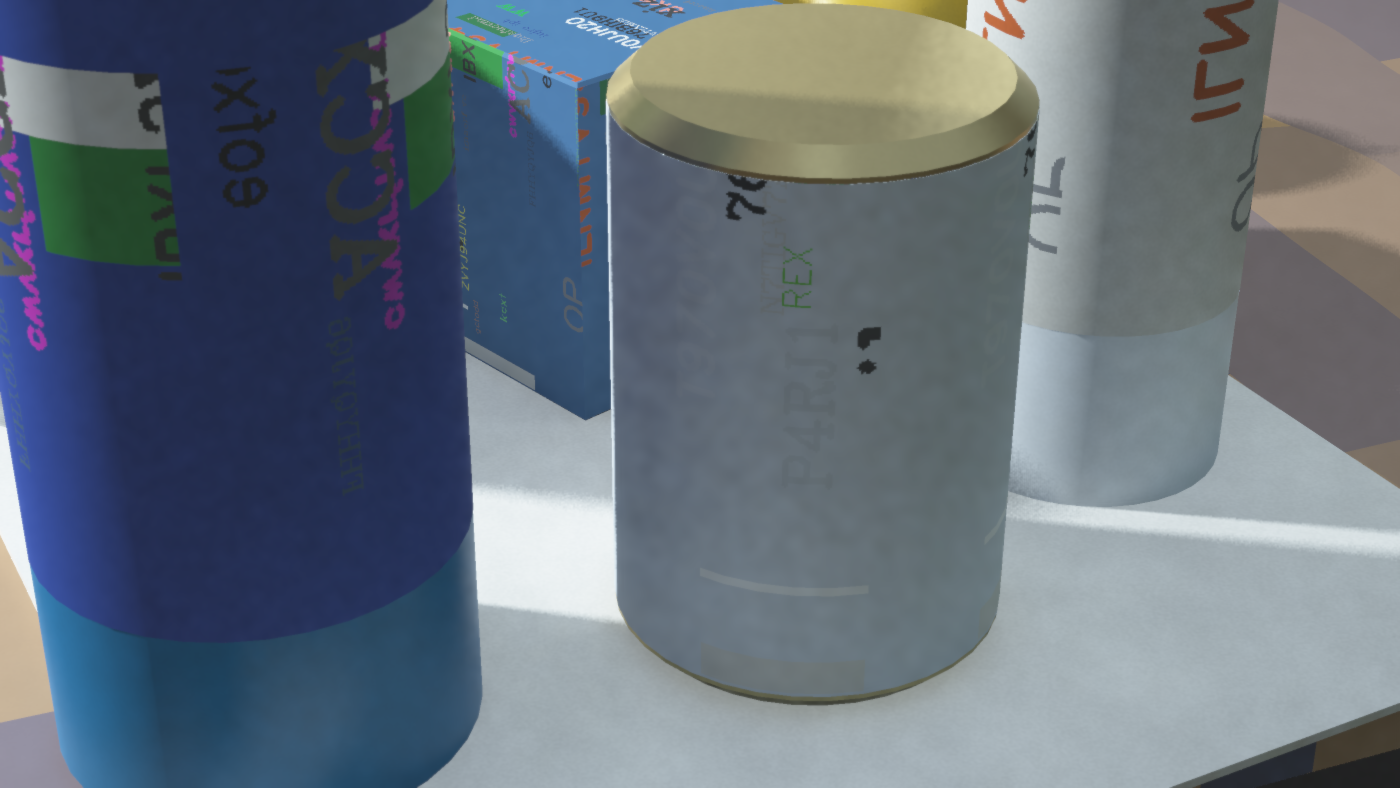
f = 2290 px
Pixel (x=689, y=371) and the can at (x=815, y=344) are 0.024 m apart.
The z-distance from the camera to the can at (x=815, y=344) is 0.374 m.
Seen from the camera, pixel (x=689, y=371) lies at a depth of 0.385 m.
The depth of pixel (x=455, y=0) is 0.509 m.
Measured from the camera, pixel (x=1279, y=646) is 0.432 m away.
Comparing pixel (x=898, y=214) with pixel (x=960, y=12), the nearer to the camera is pixel (x=898, y=214).
Pixel (x=442, y=57) is at a depth of 0.350 m.
The 3D distance between pixel (x=442, y=57) and pixel (x=898, y=214) comes to 0.076 m.
